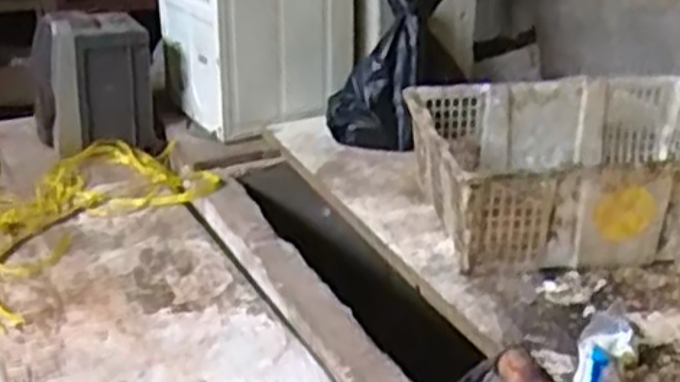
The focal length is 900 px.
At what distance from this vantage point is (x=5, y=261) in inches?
52.77

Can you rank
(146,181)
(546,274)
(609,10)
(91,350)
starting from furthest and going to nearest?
(609,10) → (146,181) → (546,274) → (91,350)

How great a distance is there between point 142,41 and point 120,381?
0.825m

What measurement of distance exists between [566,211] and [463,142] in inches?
12.20

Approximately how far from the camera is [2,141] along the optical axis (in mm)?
1851

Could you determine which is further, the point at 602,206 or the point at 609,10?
the point at 609,10

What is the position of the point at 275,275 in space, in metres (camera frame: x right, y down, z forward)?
(-0.094, 0.123, 1.323)

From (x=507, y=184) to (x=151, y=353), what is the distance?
50.6cm

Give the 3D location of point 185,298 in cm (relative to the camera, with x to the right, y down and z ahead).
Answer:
(-21.9, 15.3, 128.0)

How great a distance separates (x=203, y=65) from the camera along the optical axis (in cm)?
173.8

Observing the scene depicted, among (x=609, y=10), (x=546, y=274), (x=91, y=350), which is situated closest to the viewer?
(x=91, y=350)

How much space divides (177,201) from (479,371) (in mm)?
1066

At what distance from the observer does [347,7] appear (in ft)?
5.809

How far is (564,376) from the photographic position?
108.2 cm

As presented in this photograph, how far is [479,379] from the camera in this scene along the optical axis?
573 millimetres

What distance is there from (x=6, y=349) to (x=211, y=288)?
0.293 metres

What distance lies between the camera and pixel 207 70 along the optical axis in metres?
1.740

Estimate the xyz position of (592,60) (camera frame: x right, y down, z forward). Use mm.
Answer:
(525, -274, 1917)

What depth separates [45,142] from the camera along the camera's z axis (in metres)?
1.827

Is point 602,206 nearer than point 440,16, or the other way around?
point 602,206

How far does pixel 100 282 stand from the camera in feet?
4.315

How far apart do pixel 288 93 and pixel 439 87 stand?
41.8 cm
